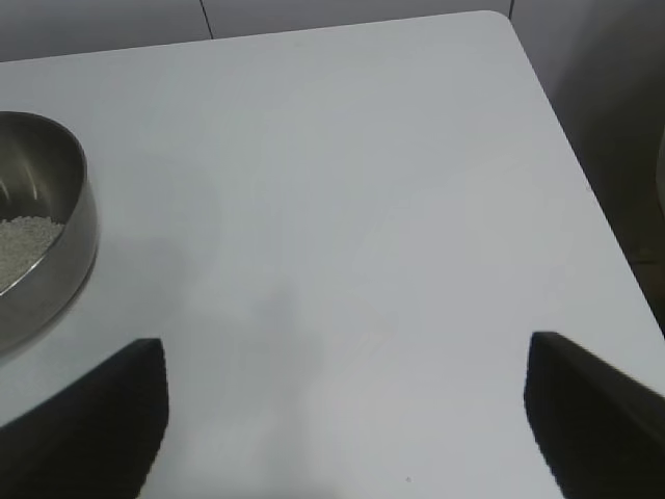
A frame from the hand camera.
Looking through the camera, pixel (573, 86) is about eighty-one centimetres away.
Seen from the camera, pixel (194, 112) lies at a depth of fifty-four centimetres.
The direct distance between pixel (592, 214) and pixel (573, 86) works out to forty-five centimetres.
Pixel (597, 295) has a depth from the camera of thirty-nine centimetres.
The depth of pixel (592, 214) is forty-three centimetres.
